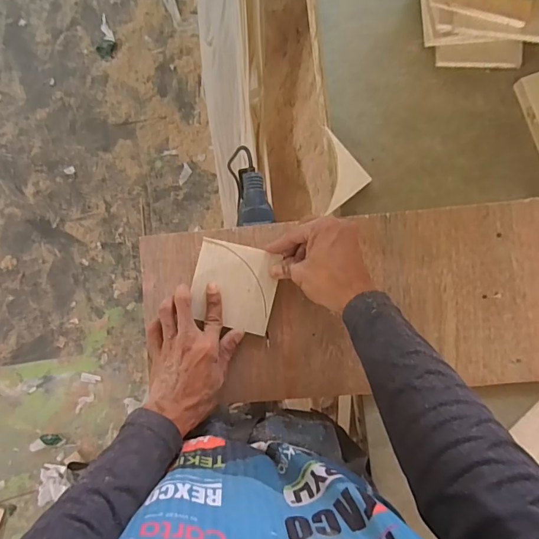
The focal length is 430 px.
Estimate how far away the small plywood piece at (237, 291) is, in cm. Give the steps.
Edges: (243, 245), (224, 327)
True size ≈ 10.1 cm
Size in the image = √((243 - 224)² + (327 - 245)²) = 84 px
Depth = focal length · true size / size in the image = 430 · 10.1 / 84 = 51.7 cm
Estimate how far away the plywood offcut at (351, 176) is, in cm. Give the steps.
Edges: (327, 127), (327, 214)
True size ≈ 10.8 cm
Size in the image = 214 - 127 = 87 px
Depth = focal length · true size / size in the image = 430 · 10.8 / 87 = 53.4 cm
